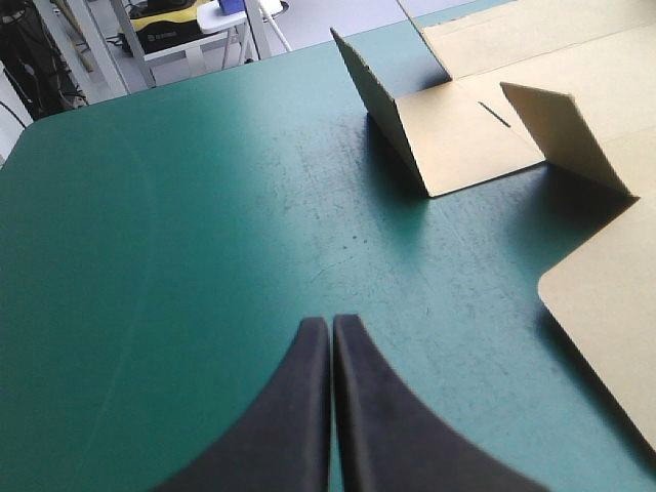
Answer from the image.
(1) How far away from the viewer does the spot at pixel (79, 358) sit? Use a full sentence.
Solution: By my estimate, the spot at pixel (79, 358) is 36.2 cm from the camera.
(2) If I'm looking through this camera, how far away is the teal-green cover at (186, 267)? Use a full sentence.
Solution: The distance from the camera to the teal-green cover at (186, 267) is 41.6 cm.
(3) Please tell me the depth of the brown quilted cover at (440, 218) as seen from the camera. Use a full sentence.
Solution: This image doesn't seem to have a brown quilted cover in it.
(4) Give the pixel coordinates of a brown box.
Solution: (482, 144)
(5) Depth-wise, the spot at pixel (197, 38) or the spot at pixel (628, 378): which comes first? Use a full sentence.
Solution: Of the spot at pixel (197, 38) and the spot at pixel (628, 378), the one in front from the camera's view is the spot at pixel (628, 378).
